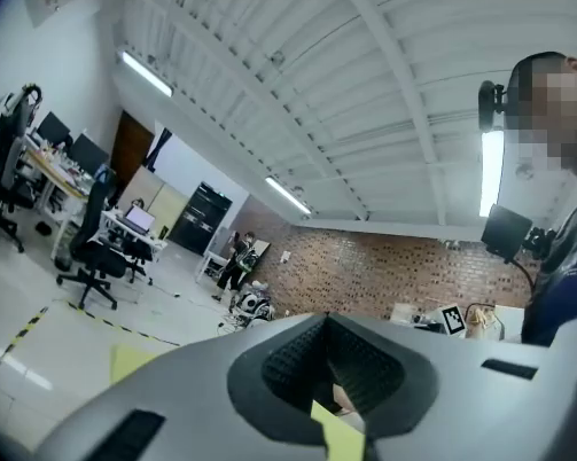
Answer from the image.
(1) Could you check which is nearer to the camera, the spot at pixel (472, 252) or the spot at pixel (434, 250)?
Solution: The spot at pixel (472, 252)
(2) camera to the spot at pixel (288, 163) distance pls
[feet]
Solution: 10.4 feet
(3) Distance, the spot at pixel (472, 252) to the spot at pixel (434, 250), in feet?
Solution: 1.9 feet
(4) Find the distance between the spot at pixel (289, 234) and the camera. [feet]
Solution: 16.4 feet
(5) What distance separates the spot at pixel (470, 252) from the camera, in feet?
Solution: 5.2 feet
